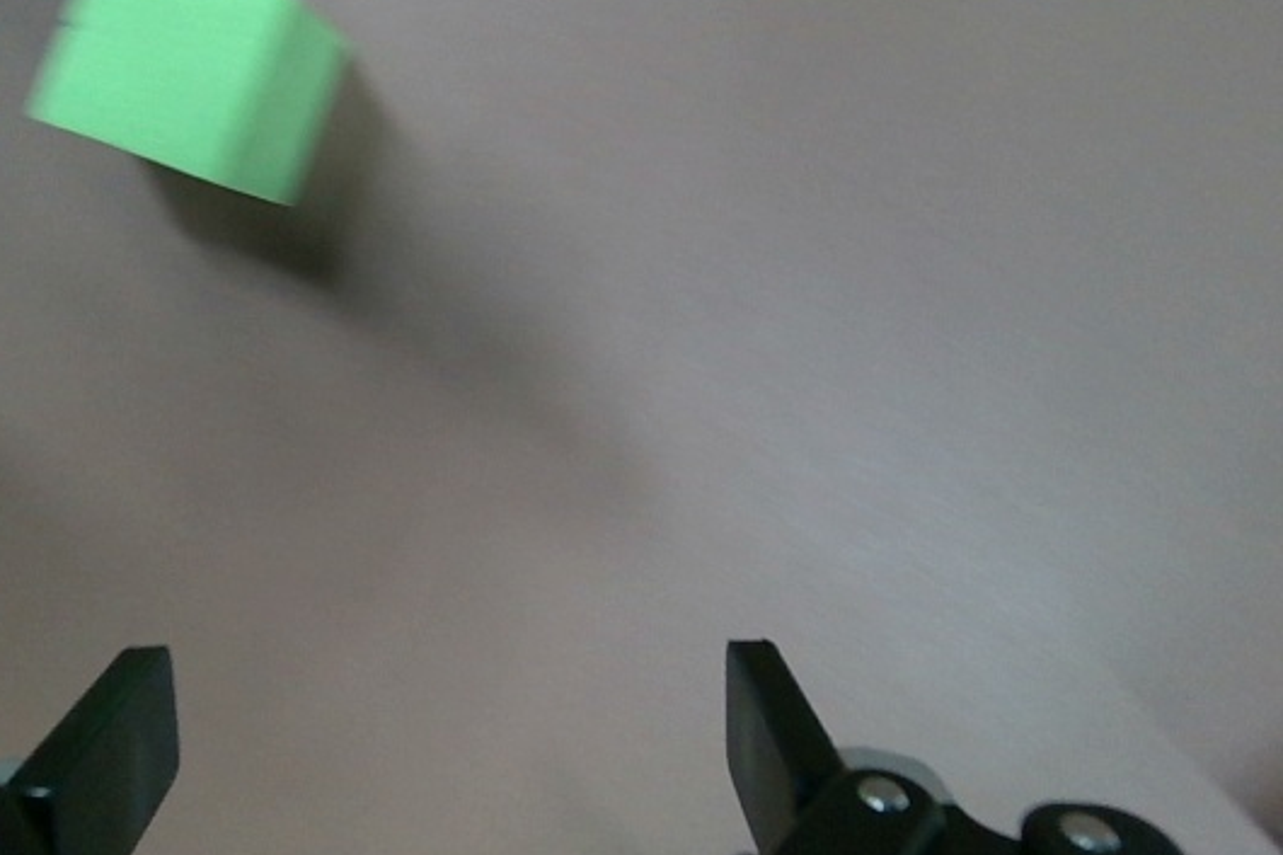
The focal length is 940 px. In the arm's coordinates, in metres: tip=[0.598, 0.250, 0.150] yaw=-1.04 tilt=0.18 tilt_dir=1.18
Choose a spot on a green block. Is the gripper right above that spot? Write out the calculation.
Green block: pixel (187, 64)
Spot straight below the gripper: (528, 504)
Error right in the image ≈ -0.092 m
Error up in the image ≈ 0.135 m
Image right, in the arm's axes = (cos(yaw), sin(yaw)) = (cos(-1.04), sin(-1.04)) = (0.506, -0.862)
Image up, in the arm's axes = (-sin(yaw), cos(yaw)) = (0.862, 0.506)
Move = error right × image right + error up × image up = -0.092 × (0.506, -0.862) + 0.135 × (0.862, 0.506) = (0.070, 0.148) m
Target = tip + move = (0.598, 0.250) + (0.070, 0.148) = (0.668, 0.398) m
Length of the move = √(0.070² + 0.148²) = 0.164 m
Lined up (within 0.02 m)? 0.164 ≥ 0.02, so no
